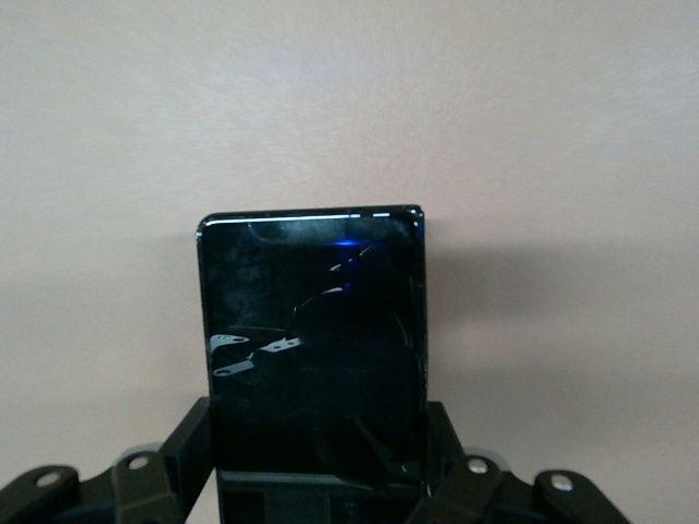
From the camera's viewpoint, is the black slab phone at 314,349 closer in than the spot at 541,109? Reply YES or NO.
YES.
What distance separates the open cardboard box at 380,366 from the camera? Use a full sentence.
There isn't an open cardboard box in this view.
